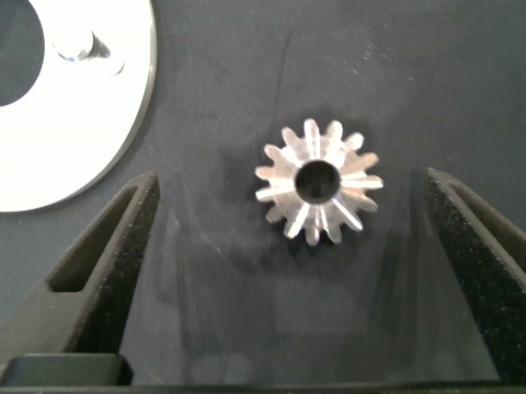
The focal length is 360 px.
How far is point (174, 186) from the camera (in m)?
0.150
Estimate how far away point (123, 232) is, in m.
0.093
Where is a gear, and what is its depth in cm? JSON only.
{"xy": [320, 182], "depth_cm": 12.4}
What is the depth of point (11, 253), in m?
0.164
